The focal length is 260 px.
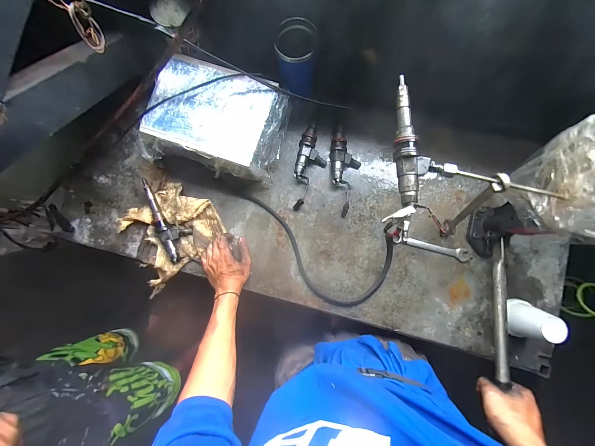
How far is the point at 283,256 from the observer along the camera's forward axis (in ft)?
1.995

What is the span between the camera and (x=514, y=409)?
397mm

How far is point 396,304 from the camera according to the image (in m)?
0.587

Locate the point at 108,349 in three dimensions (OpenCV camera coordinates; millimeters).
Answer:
(-657, 441, 888)

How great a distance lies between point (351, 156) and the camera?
0.611 meters

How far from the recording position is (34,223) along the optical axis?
0.786 m

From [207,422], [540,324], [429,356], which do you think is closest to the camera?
[207,422]

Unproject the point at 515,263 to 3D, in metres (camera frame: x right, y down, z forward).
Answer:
(0.505, 0.094, 0.593)

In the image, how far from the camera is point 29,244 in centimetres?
78.7

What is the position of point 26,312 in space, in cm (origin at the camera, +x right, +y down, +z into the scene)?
(-115.9, 38.1, 109.2)

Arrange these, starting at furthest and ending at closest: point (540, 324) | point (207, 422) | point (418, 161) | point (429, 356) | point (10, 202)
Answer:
point (429, 356)
point (10, 202)
point (540, 324)
point (418, 161)
point (207, 422)

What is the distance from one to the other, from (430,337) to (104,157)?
2.924 feet

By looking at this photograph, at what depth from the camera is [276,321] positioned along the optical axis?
0.849 meters

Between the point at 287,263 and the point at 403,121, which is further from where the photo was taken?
the point at 287,263

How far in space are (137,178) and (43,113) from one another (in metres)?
0.238

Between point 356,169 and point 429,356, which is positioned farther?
point 429,356

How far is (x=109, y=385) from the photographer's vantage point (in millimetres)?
767

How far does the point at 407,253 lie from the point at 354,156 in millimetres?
263

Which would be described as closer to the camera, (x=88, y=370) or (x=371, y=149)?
(x=371, y=149)

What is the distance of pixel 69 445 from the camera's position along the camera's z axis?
61.9 cm

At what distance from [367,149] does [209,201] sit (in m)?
0.406

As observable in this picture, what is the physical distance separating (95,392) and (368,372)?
76.4 cm

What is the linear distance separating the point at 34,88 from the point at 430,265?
0.792m
